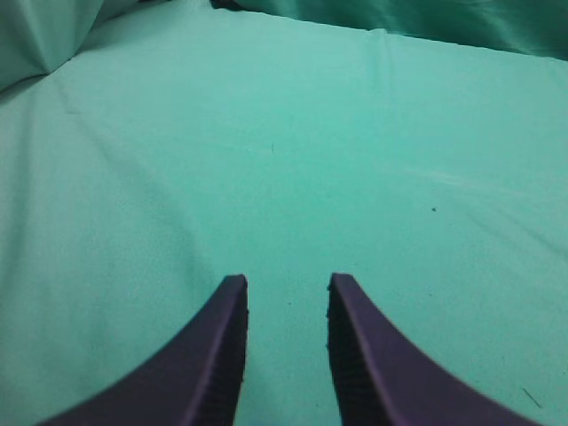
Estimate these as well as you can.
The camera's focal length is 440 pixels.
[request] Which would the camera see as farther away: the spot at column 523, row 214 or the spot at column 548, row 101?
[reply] spot at column 548, row 101
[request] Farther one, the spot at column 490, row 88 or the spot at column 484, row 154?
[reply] spot at column 490, row 88
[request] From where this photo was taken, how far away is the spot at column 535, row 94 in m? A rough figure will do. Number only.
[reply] 0.52
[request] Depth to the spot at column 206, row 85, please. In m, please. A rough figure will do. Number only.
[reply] 0.47
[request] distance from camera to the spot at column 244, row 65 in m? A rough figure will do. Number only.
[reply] 0.51
